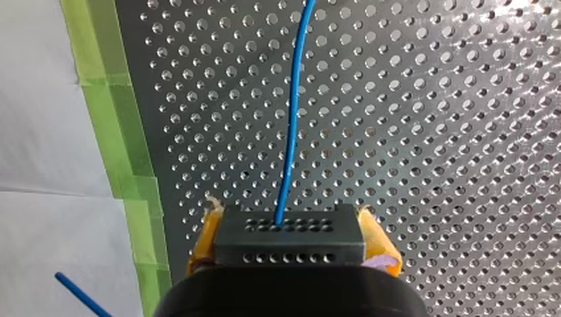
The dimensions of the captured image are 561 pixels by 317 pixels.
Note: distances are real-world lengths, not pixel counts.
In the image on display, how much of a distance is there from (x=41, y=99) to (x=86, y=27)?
9.0 cm

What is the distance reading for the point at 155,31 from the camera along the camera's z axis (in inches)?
13.63

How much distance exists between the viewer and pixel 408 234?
15.42 inches

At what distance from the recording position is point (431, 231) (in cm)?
38.8

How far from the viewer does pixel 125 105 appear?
14.80 inches

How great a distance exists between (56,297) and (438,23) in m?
0.527

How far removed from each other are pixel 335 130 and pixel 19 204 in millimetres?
358

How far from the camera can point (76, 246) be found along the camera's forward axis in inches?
18.02

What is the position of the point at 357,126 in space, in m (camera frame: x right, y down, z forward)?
(0.067, -0.039, 0.355)

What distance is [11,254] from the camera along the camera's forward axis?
1.574 ft

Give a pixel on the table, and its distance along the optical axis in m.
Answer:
(430, 132), 0.349 m

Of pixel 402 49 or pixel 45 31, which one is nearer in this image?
pixel 402 49

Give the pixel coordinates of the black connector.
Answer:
(290, 245)

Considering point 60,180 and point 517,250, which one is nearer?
point 517,250

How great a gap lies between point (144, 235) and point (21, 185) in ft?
0.469

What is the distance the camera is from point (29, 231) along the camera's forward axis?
45.9 centimetres

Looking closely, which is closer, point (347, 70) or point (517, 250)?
point (347, 70)

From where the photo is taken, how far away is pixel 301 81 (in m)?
0.345

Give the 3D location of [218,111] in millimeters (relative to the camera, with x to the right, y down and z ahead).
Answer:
(-58, -54, 367)
